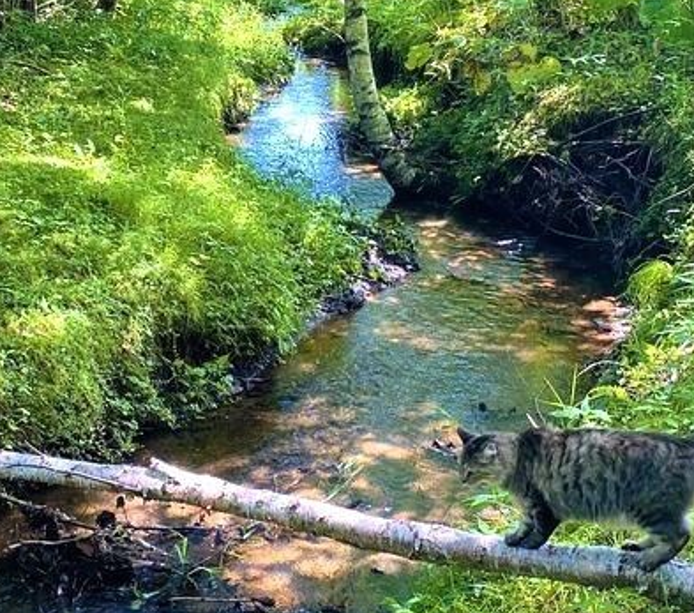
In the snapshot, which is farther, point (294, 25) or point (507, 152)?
point (294, 25)

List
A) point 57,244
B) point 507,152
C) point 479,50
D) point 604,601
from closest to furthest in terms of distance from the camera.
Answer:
point 604,601 < point 57,244 < point 507,152 < point 479,50

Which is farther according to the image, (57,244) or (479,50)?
(479,50)

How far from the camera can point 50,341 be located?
19.8ft

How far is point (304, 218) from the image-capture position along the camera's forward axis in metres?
10.0

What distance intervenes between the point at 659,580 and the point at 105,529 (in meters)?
3.15

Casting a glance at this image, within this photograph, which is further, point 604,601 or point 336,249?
point 336,249

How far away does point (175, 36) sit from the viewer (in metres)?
15.4

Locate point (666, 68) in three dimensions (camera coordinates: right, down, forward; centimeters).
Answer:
(373, -280, 1139)

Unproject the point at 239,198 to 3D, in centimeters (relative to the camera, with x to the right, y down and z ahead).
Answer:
(-109, -108, 940)

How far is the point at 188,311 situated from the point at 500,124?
20.5ft

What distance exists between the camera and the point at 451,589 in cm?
484

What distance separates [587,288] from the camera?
32.6ft

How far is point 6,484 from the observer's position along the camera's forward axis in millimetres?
5802

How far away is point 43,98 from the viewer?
10054 mm

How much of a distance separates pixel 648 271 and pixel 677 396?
2887 mm

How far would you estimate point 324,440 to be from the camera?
22.4 ft

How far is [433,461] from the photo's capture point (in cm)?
652

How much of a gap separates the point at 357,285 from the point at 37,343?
4215 millimetres

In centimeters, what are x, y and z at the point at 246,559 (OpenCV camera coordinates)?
(-59, 146, 543)

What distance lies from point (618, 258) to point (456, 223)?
2286 mm

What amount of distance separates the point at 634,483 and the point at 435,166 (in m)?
9.70

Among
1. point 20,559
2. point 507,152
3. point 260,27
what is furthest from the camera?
point 260,27
